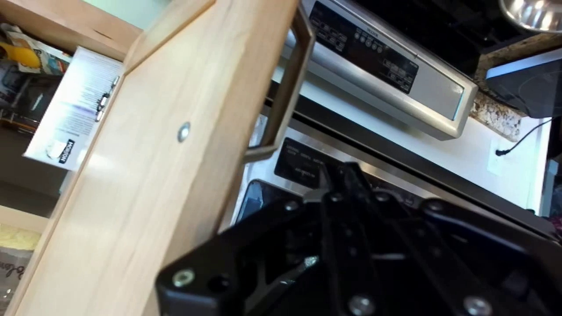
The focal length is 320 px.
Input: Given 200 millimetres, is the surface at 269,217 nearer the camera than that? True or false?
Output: True
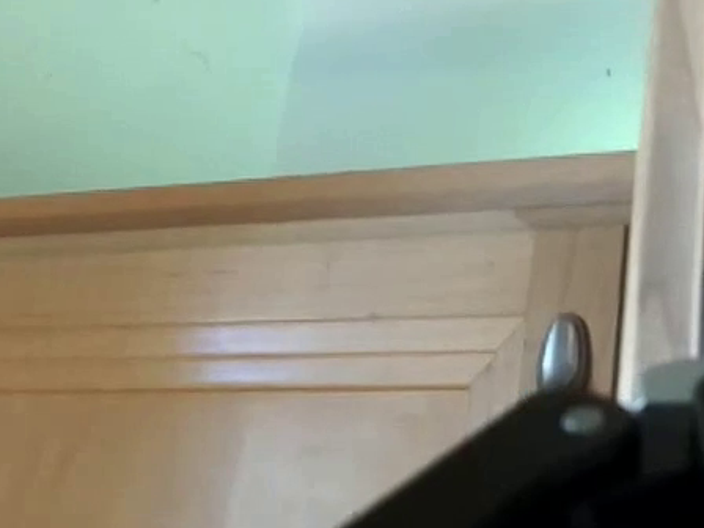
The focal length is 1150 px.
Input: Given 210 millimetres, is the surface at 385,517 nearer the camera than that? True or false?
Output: True
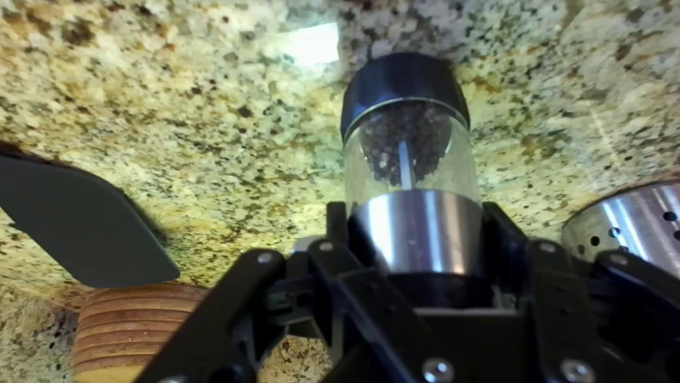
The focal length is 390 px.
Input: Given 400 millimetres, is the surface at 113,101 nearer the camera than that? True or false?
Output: True
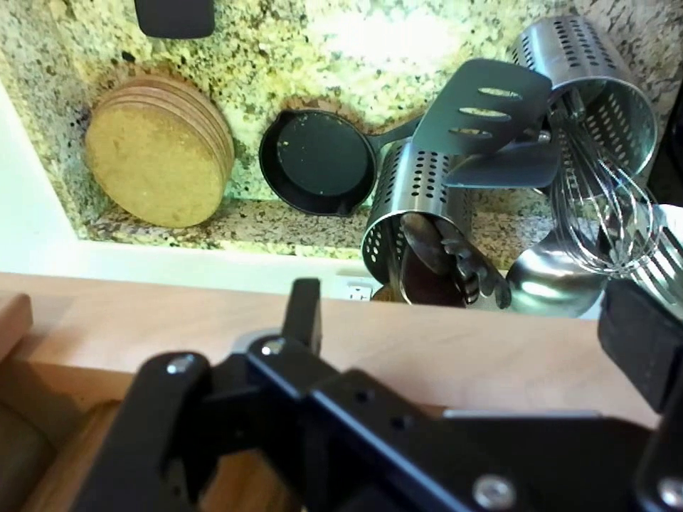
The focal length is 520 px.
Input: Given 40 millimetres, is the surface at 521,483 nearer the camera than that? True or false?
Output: False
